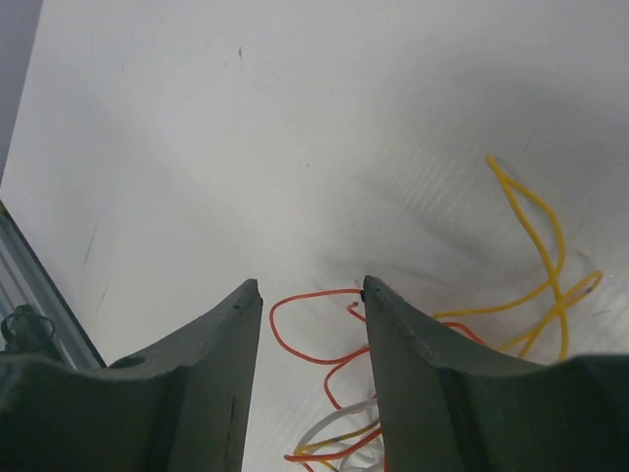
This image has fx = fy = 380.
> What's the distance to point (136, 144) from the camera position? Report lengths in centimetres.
approximately 29.3 centimetres
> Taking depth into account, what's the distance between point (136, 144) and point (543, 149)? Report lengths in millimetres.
approximately 272 millimetres
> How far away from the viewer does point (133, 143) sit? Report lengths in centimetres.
approximately 29.5 centimetres
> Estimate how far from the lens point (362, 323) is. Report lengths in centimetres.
approximately 19.0 centimetres
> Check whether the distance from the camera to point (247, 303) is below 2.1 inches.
no
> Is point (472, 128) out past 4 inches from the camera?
yes
